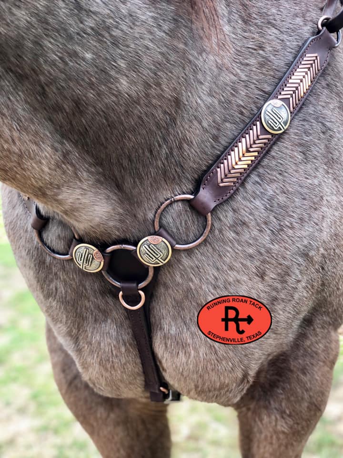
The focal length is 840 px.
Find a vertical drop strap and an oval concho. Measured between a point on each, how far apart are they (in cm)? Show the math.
Vertical drop strap: pixel (146, 343), depth ~ 109.5 cm
Oval concho: pixel (276, 116), depth ~ 103.6 cm
Difference across the image ~ 33.0 cm
Depth difference = 109.5 - 103.6 = 5.9 cm
Distance = sqrt(difference across the image**2 + depth difference**2) = sqrt(33.0**2 + 5.9**2) = 33.5 cm
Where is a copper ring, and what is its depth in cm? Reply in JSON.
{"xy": [176, 200], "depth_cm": 103.5}
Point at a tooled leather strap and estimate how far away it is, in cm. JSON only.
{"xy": [256, 128], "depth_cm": 103.5}
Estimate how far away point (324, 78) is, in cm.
109.2
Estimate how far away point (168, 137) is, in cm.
101.7
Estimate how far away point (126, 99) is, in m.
0.968
